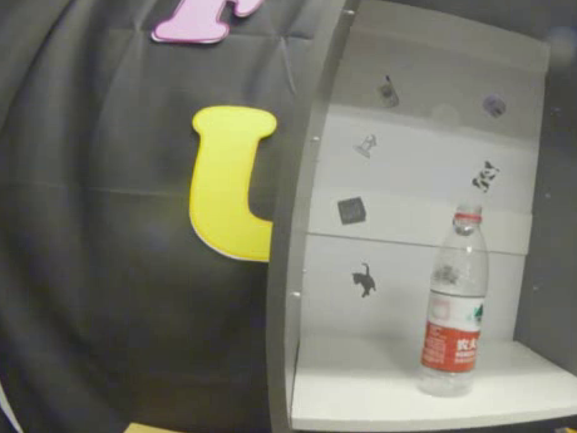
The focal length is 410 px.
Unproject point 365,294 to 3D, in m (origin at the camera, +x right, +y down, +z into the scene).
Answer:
(0.116, 0.135, 0.599)

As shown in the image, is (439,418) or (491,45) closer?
(439,418)

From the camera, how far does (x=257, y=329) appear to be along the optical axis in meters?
0.73

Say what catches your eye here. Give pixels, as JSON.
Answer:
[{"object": "grey cabinet", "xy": [320, 162]}, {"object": "clear bottle", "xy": [454, 303]}]

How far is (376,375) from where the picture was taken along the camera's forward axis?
0.44 meters

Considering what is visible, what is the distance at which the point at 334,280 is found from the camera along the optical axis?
1.981 feet

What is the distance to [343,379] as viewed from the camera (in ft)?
1.41

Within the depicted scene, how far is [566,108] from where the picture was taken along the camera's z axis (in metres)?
0.49

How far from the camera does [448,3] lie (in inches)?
21.05

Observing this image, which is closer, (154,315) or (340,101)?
(340,101)

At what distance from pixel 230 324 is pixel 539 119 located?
2.302 feet

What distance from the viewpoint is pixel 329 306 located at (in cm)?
60.5

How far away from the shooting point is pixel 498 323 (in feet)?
1.88

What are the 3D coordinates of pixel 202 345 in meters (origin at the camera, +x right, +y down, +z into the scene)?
(-0.185, 0.266, 0.736)

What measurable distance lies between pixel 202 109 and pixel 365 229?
0.44 m

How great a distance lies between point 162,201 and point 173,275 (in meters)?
0.15

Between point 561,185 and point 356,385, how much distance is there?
1.424 ft

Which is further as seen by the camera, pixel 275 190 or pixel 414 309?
pixel 275 190
